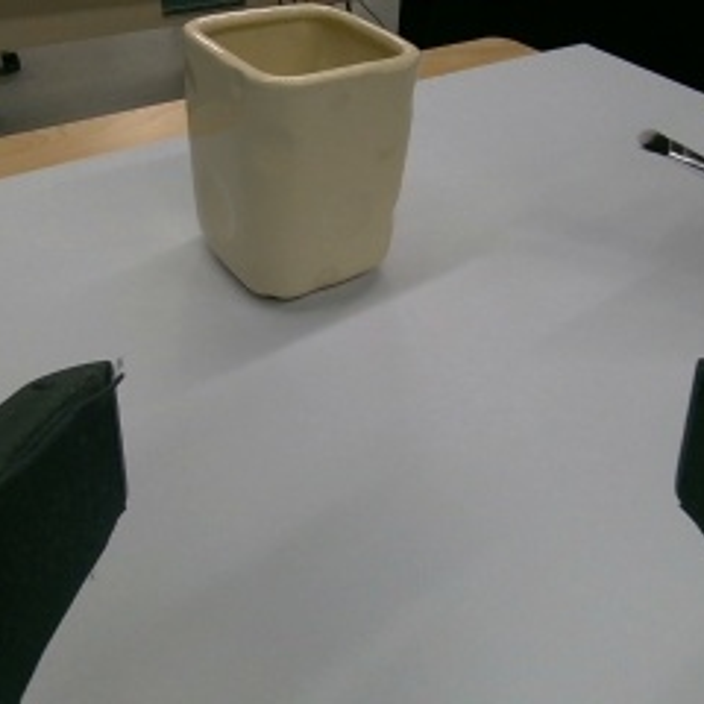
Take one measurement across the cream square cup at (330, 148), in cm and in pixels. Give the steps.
Physical size ≈ 9.6 cm
Edge pixels: (192, 156), (406, 145)
Apparent size = √((406 - 192)² + (156 - 145)²) = 214 px
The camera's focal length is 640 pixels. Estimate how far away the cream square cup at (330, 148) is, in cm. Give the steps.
Distance from the camera = focal length × physical size / apparent size = 640 × 9.6 / 214 = 28.7 cm
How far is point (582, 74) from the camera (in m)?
0.572
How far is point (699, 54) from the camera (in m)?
1.153
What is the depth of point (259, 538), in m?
0.214
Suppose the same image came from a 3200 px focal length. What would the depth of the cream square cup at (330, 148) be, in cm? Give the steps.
Distance from the camera = focal length × physical size / apparent size = 3200 × 9.6 / 214 = 143.6 cm
